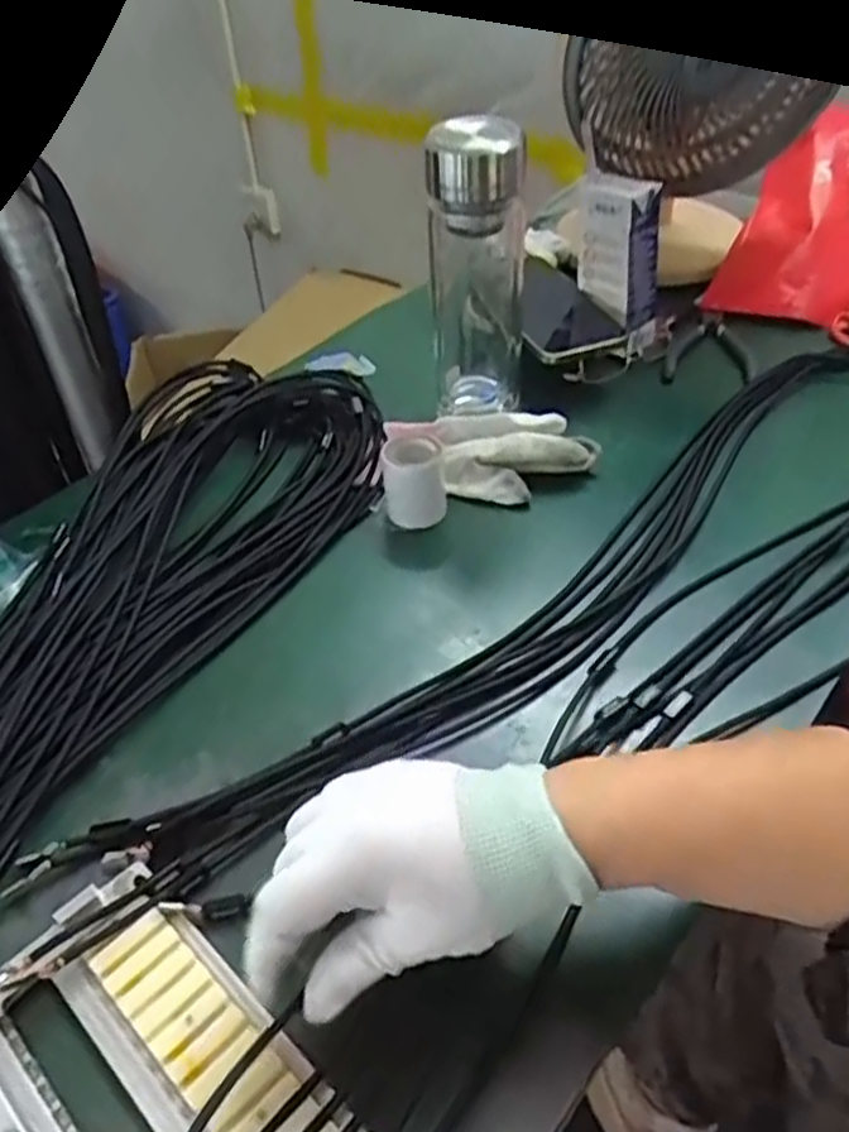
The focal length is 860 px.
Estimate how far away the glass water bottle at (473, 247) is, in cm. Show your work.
Endpoints: (473, 114), (473, 413)
Real size ≈ 21.5 cm
Size in pixels = 413 − 114 = 299 px
Depth = focal length × real size ÷ size in pixels = 860 × 21.5 ÷ 299 = 61.8 cm
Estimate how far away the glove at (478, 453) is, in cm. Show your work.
Endpoints: (384, 426), (599, 454)
Real size ≈ 15.6 cm
Size in pixels = √((599 − 384)² + (454 − 426)²) = 217 px
Depth = focal length × real size ÷ size in pixels = 860 × 15.6 ÷ 217 = 61.8 cm
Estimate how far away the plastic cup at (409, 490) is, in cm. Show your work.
Endpoints: (408, 437), (418, 530)
Real size ≈ 6.3 cm
Size in pixels = √((418 − 408)² + (530 − 437)²) = 94 px
Depth = focal length × real size ÷ size in pixels = 860 × 6.3 ÷ 94 = 57.6 cm
